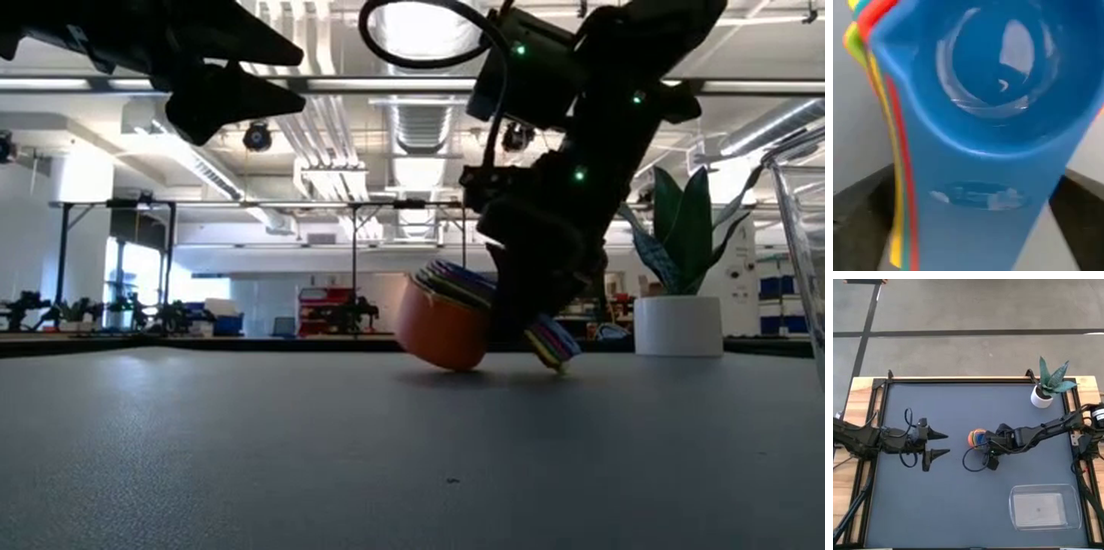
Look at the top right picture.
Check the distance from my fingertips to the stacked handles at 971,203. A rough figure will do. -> 3 centimeters
